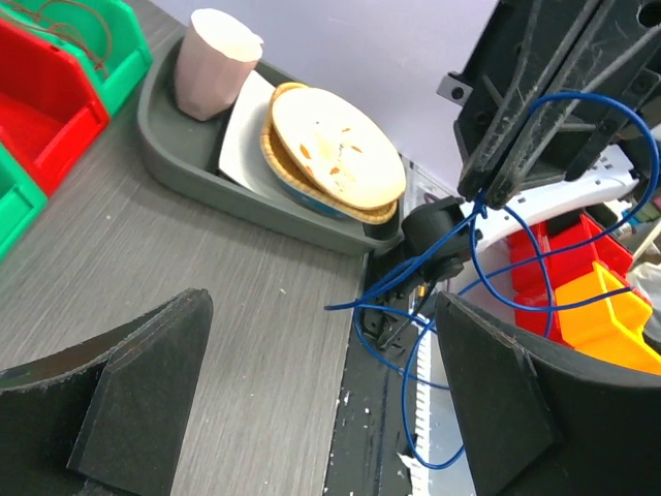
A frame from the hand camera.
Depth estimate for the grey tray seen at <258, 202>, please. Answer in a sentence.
It's 17.0 inches away.

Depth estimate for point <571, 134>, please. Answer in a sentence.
It's 6.6 inches away.

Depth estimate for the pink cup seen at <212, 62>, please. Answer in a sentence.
It's 17.5 inches away.

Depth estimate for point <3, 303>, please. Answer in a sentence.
It's 12.2 inches away.

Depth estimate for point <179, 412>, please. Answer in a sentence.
It's 4.6 inches away.

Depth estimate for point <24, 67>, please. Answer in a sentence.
It's 14.6 inches away.

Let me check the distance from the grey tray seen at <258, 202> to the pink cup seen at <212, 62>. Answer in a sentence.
They're about 6.5 inches apart.

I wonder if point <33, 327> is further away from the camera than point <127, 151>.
no

